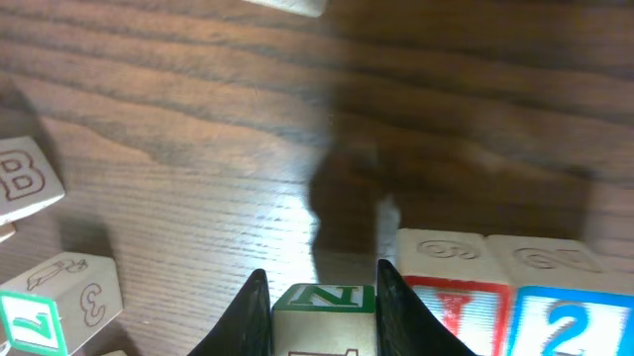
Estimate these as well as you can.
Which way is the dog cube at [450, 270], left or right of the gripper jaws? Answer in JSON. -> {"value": "right"}
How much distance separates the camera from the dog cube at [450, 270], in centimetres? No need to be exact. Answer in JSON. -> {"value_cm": 9}
